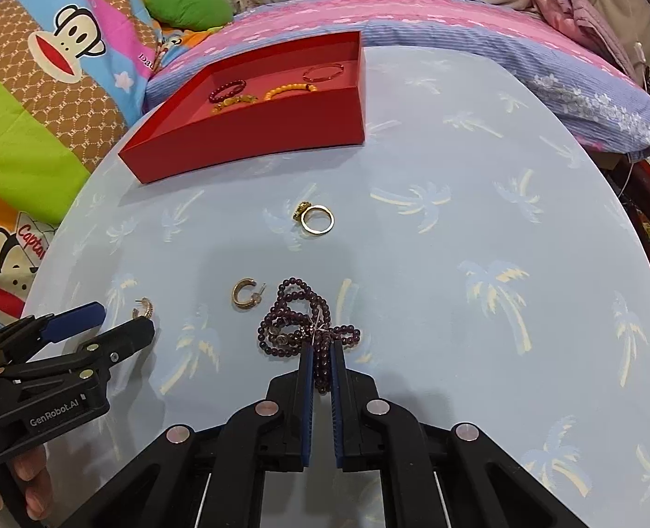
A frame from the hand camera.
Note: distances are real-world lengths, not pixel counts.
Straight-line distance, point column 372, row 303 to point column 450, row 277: 45 millimetres.
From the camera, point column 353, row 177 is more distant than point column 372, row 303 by 52 millimetres.
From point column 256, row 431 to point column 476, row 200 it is 177 millimetres.
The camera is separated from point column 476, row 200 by 166 millimetres.
